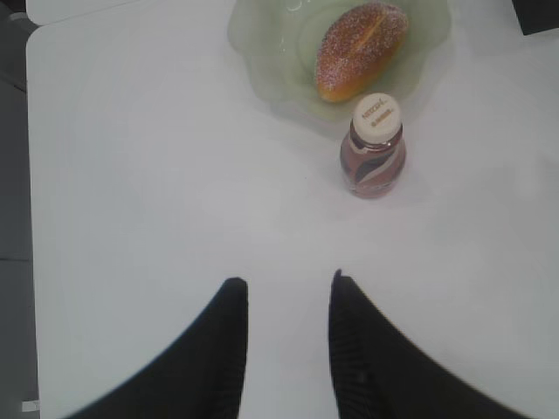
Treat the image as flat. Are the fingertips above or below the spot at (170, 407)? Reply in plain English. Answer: The fingertips appear above the spot at (170, 407) in the image.
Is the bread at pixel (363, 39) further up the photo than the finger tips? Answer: Yes.
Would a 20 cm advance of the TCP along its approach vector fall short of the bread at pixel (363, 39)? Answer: yes
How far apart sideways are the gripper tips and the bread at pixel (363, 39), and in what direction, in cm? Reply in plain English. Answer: The side-to-side move that centers the gripper on the bread at pixel (363, 39) is 7.5 cm right.
